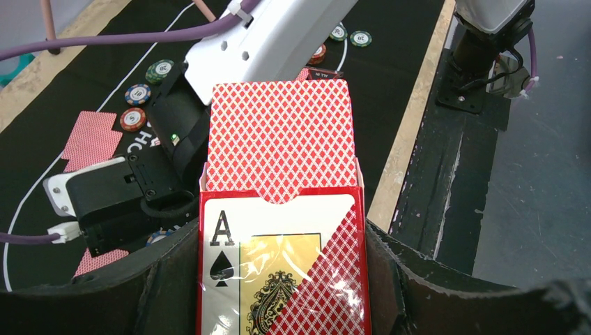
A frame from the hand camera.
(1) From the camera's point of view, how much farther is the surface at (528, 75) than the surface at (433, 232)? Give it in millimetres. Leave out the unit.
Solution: 100
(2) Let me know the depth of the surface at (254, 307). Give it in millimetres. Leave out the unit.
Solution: 105
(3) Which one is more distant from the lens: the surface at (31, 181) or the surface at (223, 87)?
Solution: surface at (31, 181)
